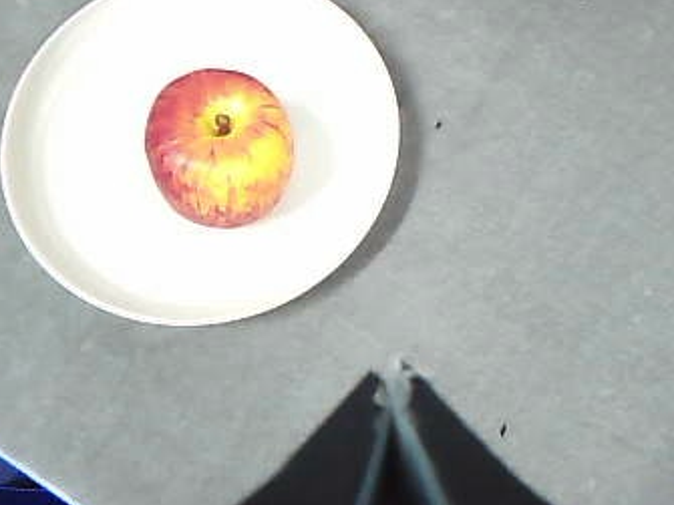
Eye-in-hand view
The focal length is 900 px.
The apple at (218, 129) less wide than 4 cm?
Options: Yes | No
No
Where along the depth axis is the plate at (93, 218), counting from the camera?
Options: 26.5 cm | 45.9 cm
45.9 cm
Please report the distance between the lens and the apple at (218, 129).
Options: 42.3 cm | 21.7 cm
42.3 cm
